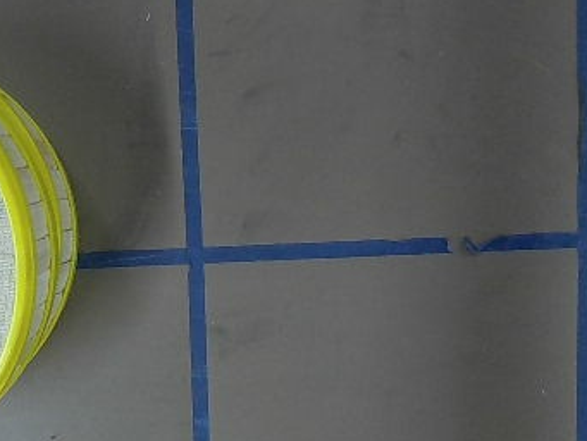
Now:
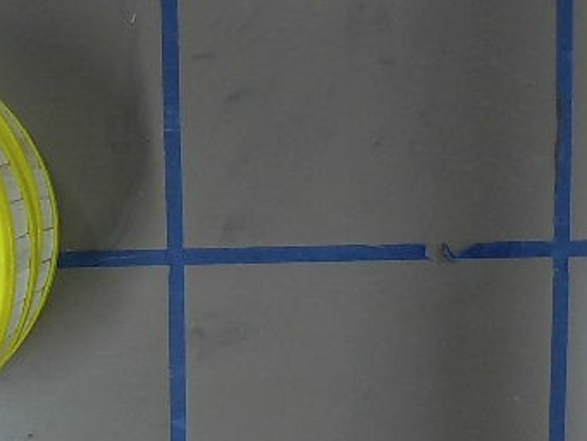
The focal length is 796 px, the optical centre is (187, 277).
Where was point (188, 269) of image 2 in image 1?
[208, 268]
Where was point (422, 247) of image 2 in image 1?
[444, 240]
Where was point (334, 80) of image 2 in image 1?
[352, 74]
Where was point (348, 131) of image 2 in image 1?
[367, 126]
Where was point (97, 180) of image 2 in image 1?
[115, 180]
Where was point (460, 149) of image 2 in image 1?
[481, 140]
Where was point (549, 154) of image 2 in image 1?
[572, 144]
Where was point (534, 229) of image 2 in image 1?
[558, 220]
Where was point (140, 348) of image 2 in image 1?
[161, 348]
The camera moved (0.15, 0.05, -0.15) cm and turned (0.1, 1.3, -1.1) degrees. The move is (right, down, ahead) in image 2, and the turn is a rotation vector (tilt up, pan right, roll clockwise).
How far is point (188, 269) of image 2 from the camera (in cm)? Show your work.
Match in image 1: (208, 268)
Lens distortion: small
Corrected for the turn = (208, 268) rotated by (-0.1, -1.3, 1.1) degrees = (190, 270)
Disparity in x = 190 - 188 = 2 px, too small to triangulate
Depth ≈ 48.9 cm
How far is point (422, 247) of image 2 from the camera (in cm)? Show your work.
Match in image 1: (444, 240)
Lens distortion: small
Corrected for the turn = (444, 240) rotated by (-0.1, -1.3, 1.1) degrees = (425, 246)
Disparity in x = 425 - 422 = 3 px, too small to triangulate
Depth ≈ 49.0 cm
